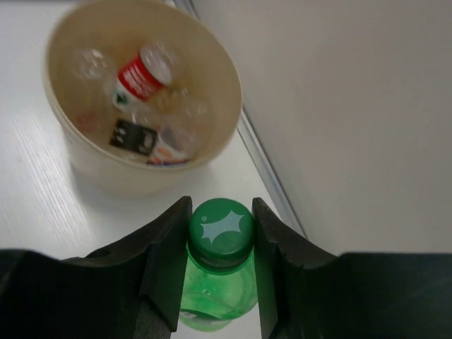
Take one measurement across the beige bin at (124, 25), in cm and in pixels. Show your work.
Actual size ~ 23.1 cm
Opposite edges: (58, 119), (230, 57)
Apparent size = sqrt((230 - 58)**2 + (119 - 57)**2) = 183 px
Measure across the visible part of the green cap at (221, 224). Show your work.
Actual size ~ 3.2 cm
Opposite edges: (218, 272), (224, 199)
Apparent size = sqrt((224 - 218)**2 + (272 - 199)**2) = 73 px
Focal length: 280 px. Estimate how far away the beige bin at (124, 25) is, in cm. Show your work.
Depth = focal length * actual size / apparent size = 280 * 23.1 / 183 = 35.3 cm
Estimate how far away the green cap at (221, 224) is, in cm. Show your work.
Depth = focal length * actual size / apparent size = 280 * 3.2 / 73 = 12.3 cm
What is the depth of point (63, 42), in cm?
32.0
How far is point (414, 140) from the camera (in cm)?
41.2
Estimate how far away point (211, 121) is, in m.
0.437
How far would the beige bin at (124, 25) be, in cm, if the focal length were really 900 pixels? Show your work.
Depth = focal length * actual size / apparent size = 900 * 23.1 / 183 = 113.6 cm
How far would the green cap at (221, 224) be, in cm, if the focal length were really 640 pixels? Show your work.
Depth = focal length * actual size / apparent size = 640 * 3.2 / 73 = 28.1 cm
